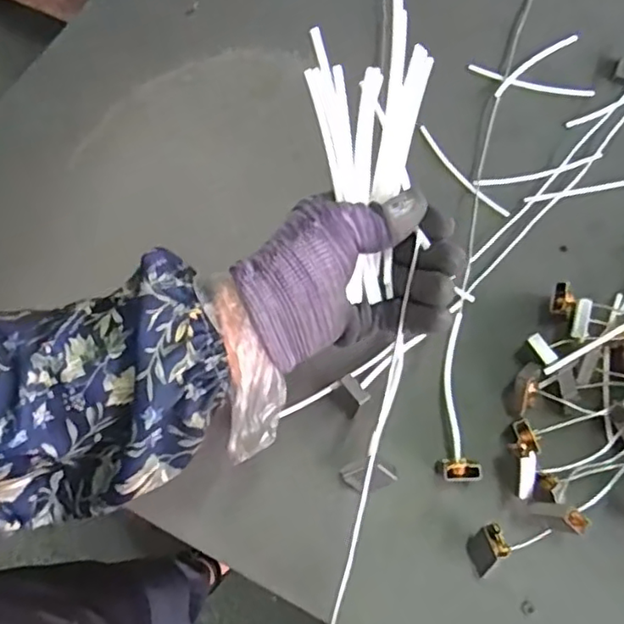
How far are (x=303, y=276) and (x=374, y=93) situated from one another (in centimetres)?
11.7

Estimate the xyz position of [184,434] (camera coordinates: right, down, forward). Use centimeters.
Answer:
(-6.8, 6.5, 33.5)

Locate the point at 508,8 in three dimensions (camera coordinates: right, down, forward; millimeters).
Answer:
(211, -325, 685)

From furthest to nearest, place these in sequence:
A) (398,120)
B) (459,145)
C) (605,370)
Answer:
1. (459,145)
2. (605,370)
3. (398,120)

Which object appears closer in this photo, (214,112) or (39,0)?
(214,112)

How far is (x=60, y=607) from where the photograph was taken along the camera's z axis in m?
0.520

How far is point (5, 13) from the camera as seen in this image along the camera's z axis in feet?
6.310

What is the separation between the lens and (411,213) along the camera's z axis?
1.145 feet

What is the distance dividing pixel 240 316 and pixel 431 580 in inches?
11.11

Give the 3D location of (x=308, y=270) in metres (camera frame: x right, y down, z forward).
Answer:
(-0.002, -0.021, 0.322)

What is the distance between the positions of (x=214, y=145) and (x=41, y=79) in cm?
20.2

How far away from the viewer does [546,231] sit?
586 millimetres

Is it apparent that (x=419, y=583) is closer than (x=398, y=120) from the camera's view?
No

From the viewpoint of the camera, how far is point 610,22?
68.9 centimetres

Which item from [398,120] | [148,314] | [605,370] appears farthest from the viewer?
[605,370]

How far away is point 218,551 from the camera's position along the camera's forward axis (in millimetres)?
499

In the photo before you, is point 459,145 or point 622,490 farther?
point 459,145

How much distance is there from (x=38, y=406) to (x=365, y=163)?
22.1cm

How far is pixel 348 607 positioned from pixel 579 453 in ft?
0.692

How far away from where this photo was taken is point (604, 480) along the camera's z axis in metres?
0.471

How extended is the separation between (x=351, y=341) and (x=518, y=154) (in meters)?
0.349

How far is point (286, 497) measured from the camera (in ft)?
1.663

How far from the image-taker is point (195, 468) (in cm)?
51.2
